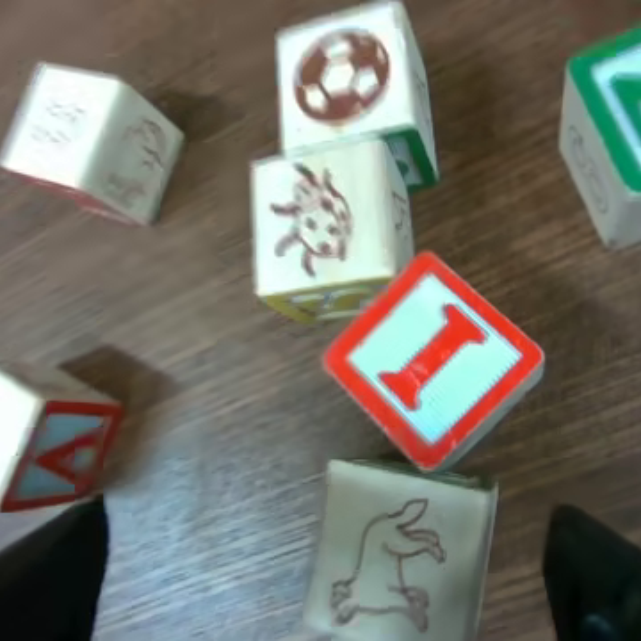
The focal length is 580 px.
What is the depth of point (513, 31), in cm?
15.1
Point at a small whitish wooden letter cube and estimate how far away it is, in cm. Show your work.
Pixel: (91, 145)
Edges: (73, 196), (120, 82)
Apparent size = √((120 - 73)² + (196 - 82)²) = 123 px
True size ≈ 3.4 cm
Depth = focal length · true size / apparent size = 580 · 3.4 / 123 = 16.0 cm
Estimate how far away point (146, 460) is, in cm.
16.1
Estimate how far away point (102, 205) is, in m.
0.164
